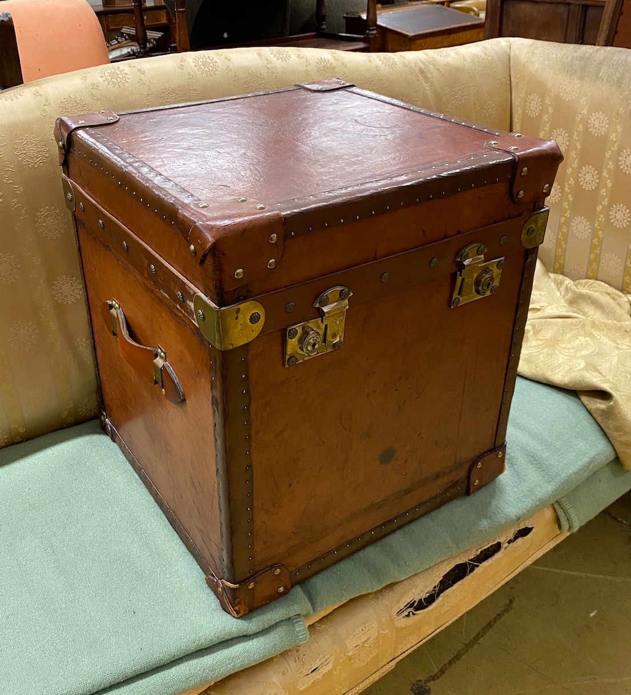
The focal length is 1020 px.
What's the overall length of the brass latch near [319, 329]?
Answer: 10.5cm
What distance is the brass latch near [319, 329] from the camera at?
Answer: 109.3cm
